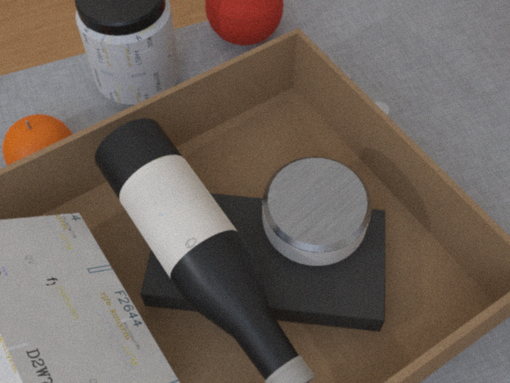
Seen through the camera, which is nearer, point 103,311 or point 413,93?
point 103,311

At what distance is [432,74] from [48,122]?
382 millimetres

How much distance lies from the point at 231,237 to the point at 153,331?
4.31 inches

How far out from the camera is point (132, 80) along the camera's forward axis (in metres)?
0.586

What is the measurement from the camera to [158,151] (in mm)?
470

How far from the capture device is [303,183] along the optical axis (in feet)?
1.607

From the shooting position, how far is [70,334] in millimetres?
400

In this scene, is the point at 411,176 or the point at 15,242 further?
the point at 411,176

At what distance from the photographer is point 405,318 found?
49.5 cm

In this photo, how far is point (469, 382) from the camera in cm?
47.0

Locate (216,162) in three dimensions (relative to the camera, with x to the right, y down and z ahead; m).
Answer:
(-0.036, -0.027, 0.579)

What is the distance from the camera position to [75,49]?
1844 mm

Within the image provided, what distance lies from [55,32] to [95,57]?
143.5 centimetres

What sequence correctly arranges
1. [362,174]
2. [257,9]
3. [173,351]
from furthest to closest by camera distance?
[257,9], [362,174], [173,351]

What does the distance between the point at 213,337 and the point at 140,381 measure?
0.315ft

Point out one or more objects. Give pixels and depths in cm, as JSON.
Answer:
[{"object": "bottle", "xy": [197, 244], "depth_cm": 43.4}]

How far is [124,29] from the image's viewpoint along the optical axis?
1.769 ft

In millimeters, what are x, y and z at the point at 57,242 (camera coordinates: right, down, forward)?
(-144, 37, 454)
